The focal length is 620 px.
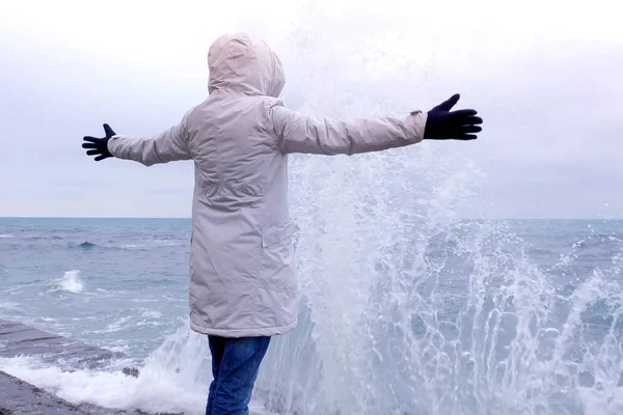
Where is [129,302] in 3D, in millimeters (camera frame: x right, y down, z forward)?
(-4278, 2230, 14633)

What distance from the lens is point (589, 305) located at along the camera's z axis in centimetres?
572

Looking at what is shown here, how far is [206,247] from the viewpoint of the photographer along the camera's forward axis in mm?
2477

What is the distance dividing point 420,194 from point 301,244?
3.69 feet

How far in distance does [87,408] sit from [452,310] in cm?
469

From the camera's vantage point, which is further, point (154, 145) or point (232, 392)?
point (154, 145)

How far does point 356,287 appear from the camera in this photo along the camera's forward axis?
4.76m

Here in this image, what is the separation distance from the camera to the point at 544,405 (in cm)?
443

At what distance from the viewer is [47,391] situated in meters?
4.31

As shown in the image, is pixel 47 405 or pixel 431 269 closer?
pixel 47 405

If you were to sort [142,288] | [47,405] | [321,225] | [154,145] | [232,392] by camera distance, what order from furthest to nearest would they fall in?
1. [142,288]
2. [321,225]
3. [47,405]
4. [154,145]
5. [232,392]

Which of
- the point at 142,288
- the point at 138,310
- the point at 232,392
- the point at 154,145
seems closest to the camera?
the point at 232,392

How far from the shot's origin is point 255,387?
187 inches

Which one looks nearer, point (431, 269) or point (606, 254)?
point (431, 269)

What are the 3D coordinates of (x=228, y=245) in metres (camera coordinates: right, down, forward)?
(-0.32, 0.15, 2.42)

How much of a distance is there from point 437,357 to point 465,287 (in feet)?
11.1

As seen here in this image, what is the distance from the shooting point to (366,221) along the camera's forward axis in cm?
503

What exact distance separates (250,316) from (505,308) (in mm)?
3381

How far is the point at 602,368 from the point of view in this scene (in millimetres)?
4992

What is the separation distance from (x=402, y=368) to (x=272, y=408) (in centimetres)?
104

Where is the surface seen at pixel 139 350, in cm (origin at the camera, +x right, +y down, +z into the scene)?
(-238, 198, 864)

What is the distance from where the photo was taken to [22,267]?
25047 millimetres

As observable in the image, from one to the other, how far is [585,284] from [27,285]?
1593cm
